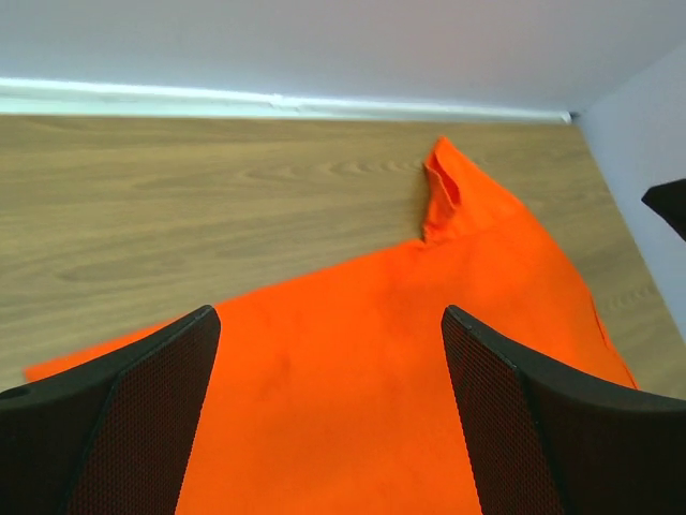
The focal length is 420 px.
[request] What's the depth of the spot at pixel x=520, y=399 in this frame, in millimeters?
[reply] about 84 millimeters
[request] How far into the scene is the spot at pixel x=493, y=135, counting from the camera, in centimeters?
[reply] about 58.4 centimeters
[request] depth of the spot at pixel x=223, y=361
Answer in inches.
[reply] about 12.9 inches
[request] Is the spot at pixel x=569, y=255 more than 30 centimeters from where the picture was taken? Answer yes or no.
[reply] yes
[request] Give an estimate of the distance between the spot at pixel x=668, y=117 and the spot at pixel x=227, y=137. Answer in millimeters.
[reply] about 651 millimeters
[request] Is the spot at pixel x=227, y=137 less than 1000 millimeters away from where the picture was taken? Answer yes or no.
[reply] yes
